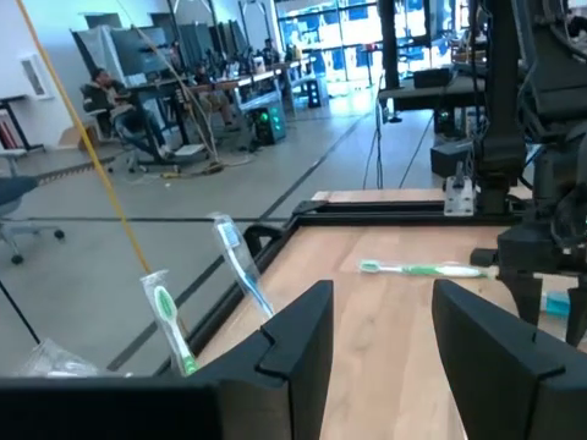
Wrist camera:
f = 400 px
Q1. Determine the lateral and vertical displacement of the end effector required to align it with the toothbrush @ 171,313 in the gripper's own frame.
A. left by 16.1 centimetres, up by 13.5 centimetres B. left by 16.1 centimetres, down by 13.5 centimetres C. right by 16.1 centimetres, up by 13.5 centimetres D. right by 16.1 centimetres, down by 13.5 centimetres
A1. B

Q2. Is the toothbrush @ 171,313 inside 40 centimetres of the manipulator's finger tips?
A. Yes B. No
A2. A

